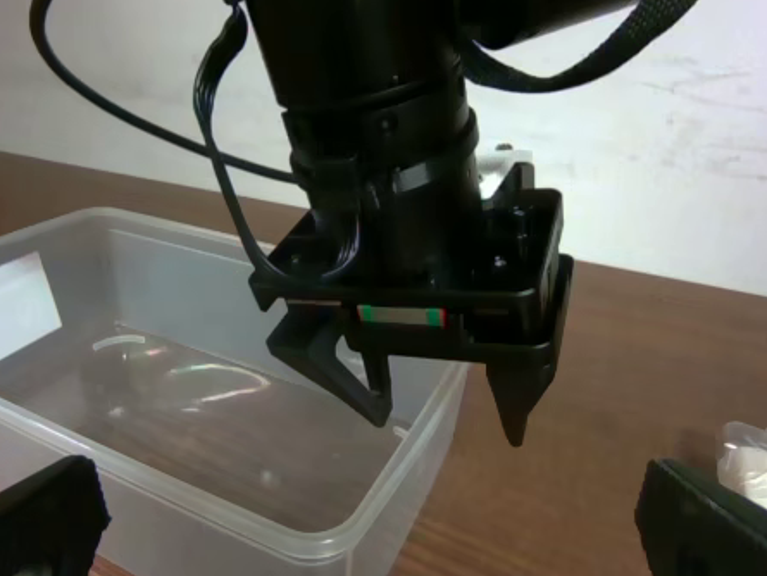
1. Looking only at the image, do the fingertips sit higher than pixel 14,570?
Yes.
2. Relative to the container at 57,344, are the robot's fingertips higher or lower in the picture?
Lower.
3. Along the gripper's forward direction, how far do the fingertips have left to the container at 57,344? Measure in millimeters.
291 millimeters.
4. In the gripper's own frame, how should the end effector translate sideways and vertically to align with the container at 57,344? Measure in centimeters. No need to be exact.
Left: 24 centimeters, down: 15 centimeters.
